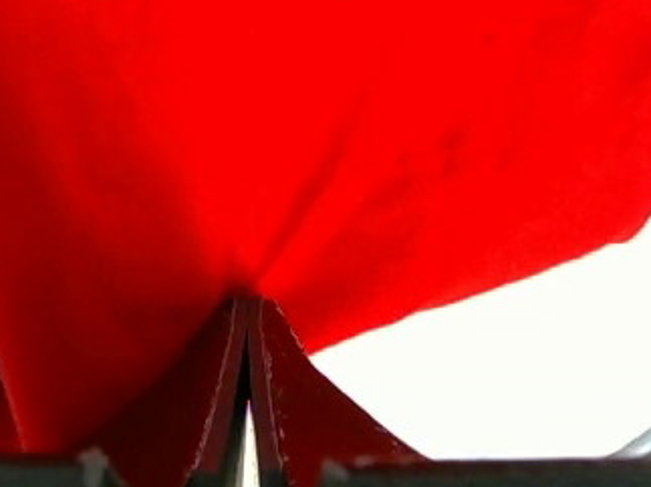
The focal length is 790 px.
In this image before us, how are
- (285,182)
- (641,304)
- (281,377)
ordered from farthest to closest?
(641,304)
(285,182)
(281,377)

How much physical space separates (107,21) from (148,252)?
41 millimetres

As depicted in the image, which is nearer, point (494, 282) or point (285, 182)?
point (285, 182)

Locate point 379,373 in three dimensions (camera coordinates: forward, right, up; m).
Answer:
(0.206, 0.013, -0.032)

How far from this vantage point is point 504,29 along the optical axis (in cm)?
18.0

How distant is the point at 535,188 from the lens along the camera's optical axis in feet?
0.683

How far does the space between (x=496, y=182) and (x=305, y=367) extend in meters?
0.104

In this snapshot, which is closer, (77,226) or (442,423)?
(77,226)

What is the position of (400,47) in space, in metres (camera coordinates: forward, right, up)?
(0.164, 0.014, 0.040)

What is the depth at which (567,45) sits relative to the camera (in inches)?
7.64

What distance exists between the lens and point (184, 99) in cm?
13.8

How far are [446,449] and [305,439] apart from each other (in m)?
0.169

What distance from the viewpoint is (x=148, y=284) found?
5.67 inches

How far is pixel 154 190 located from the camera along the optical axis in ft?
0.457

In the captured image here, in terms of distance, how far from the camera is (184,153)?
0.463ft

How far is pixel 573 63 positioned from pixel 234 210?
9.7cm

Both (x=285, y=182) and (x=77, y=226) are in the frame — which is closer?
(x=77, y=226)

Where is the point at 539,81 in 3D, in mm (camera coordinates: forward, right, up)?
(193, 49, 39)

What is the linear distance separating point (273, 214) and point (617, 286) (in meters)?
0.154

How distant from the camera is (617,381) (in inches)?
11.85

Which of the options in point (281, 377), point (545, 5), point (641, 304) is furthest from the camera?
point (641, 304)

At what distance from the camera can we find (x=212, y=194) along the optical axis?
147mm

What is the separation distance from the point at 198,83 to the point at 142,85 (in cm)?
1.1
